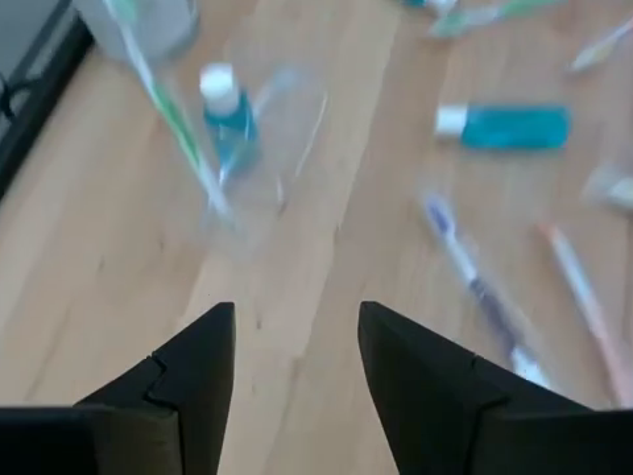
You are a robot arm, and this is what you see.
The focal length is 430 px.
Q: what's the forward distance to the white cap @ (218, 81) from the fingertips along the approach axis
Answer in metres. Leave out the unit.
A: 0.192
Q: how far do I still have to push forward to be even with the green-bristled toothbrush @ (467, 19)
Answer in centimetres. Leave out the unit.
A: 31.3
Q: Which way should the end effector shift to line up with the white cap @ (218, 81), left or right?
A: left
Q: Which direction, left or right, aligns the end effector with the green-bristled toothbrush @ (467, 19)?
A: right
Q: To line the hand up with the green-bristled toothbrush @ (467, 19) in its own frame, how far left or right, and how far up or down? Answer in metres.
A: 0.172 right and 0.111 up
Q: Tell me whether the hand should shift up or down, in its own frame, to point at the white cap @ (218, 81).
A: up
